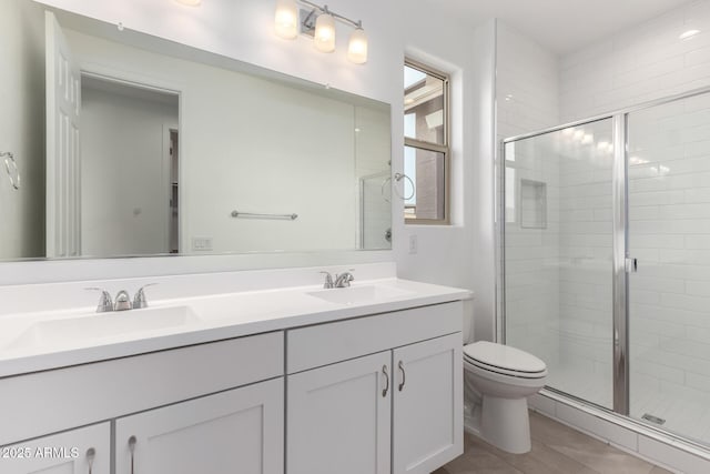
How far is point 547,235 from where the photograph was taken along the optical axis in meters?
2.45

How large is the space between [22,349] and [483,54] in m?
2.77

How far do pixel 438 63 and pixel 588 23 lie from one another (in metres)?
1.13

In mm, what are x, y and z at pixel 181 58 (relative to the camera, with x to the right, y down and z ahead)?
(-694, -714, 1374)

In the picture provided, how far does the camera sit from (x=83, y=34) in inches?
47.6

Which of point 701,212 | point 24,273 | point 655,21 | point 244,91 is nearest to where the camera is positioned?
point 24,273

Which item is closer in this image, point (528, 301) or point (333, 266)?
point (333, 266)

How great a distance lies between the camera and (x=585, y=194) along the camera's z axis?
7.48ft

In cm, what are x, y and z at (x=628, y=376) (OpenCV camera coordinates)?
(159, 81, 200)

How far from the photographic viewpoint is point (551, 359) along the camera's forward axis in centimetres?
242

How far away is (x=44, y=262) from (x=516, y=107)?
2792 millimetres

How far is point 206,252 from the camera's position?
1.41 meters

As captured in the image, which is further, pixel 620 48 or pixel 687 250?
pixel 620 48

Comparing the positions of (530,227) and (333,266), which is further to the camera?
(530,227)

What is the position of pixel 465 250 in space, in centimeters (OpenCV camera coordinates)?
(77, 9, 241)

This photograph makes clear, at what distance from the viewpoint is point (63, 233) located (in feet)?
3.81

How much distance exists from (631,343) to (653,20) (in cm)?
215

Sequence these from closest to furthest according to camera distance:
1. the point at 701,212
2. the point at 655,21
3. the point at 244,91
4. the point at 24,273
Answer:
1. the point at 24,273
2. the point at 244,91
3. the point at 701,212
4. the point at 655,21

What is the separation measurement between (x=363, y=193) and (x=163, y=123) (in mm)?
972

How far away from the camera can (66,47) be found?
1.18 meters

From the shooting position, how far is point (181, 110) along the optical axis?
1.38 meters

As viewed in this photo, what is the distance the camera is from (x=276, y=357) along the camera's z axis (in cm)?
102

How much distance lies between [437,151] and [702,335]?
189 cm
